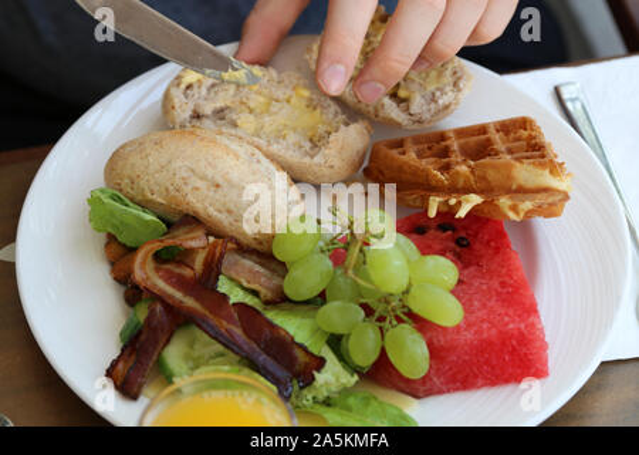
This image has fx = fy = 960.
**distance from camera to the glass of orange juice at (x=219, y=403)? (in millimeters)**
338 mm

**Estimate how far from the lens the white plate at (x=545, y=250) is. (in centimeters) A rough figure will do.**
45 cm

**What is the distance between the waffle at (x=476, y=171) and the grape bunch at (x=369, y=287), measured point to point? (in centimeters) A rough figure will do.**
9 cm

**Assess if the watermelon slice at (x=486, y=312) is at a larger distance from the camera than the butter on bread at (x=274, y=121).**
No

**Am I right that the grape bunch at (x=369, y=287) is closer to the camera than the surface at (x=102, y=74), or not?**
Yes

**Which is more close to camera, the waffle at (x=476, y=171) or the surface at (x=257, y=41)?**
The waffle at (x=476, y=171)

